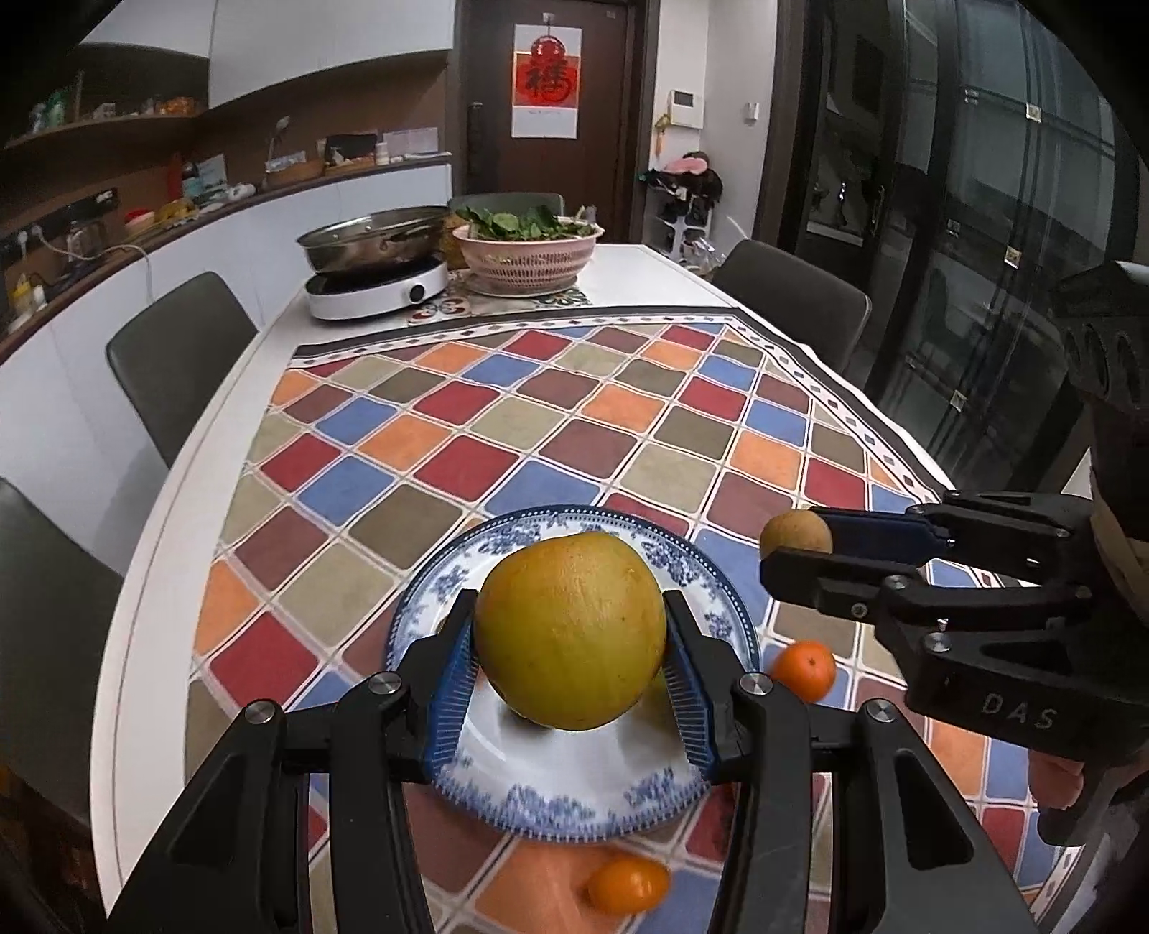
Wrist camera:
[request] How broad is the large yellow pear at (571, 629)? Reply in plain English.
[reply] From the image, the width of the large yellow pear at (571, 629) is estimated at 0.042 m.
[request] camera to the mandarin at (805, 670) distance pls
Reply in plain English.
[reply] The camera is separated from the mandarin at (805, 670) by 0.208 m.
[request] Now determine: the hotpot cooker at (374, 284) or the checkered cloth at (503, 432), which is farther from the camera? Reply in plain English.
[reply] Between the hotpot cooker at (374, 284) and the checkered cloth at (503, 432), the one lying at greater depth is the hotpot cooker.
